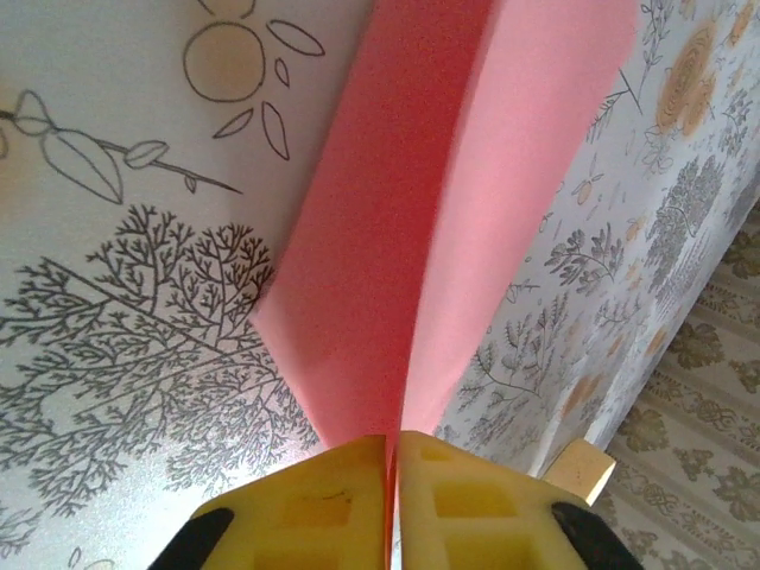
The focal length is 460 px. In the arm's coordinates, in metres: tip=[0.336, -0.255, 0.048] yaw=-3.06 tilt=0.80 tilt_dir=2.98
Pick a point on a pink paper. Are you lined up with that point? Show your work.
Pink paper: pixel (344, 311)
Going straight down, the gripper lands at: (362, 429)
Gap right in the picture ≈ 0.003 m
Gap up in the picture ≈ 0.028 m
Picture right, in the arm's axes = (cos(yaw), sin(yaw)) = (cos(-3.06), sin(-3.06)) = (-0.997, -0.082)
Picture up, in the arm's axes = (-sin(yaw), cos(yaw)) = (0.082, -0.997)
Move = gap right · picture right + gap up · picture up = 0.003 · (-0.997, -0.082) + 0.028 · (0.082, -0.997) = (-0.001, -0.028) m
Goal = tip + move = (0.336, -0.255) + (-0.001, -0.028) = (0.335, -0.283) m
Distance to move = √((-0.001)² + (-0.028)²) = 0.028 m
Lined up (within 0.02 m)? 0.028 ≥ 0.02, so no
